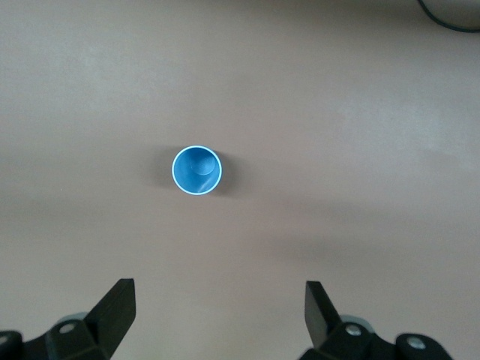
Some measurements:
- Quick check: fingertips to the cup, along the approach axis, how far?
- 40.5 cm.
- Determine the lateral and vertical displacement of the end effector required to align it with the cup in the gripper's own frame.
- 7.1 cm to the left, then 4.4 cm up.
